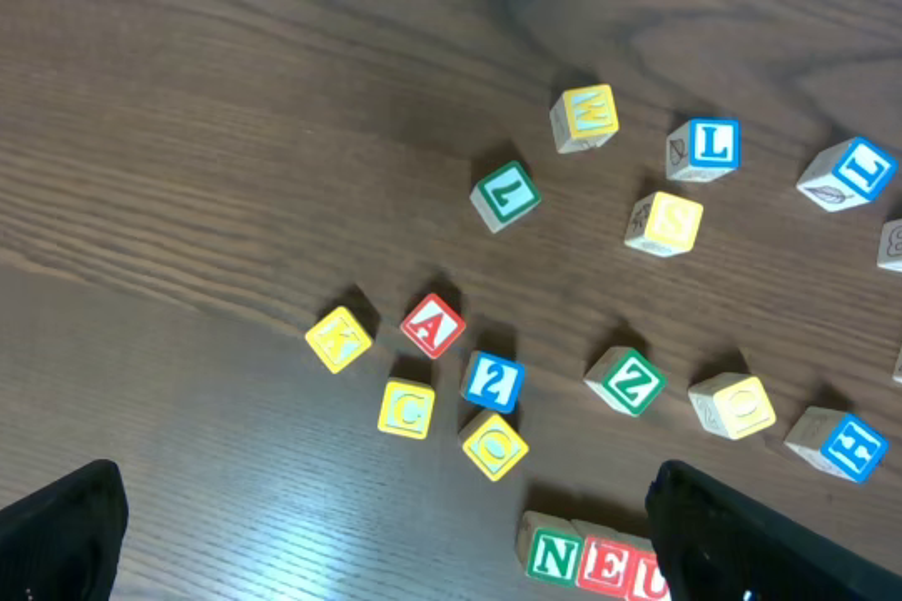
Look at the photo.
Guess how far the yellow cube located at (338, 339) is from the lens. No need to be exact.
Approximately 327 millimetres.
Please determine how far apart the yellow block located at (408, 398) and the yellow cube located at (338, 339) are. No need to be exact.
Approximately 54 millimetres.
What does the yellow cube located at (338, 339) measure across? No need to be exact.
Approximately 30 millimetres.
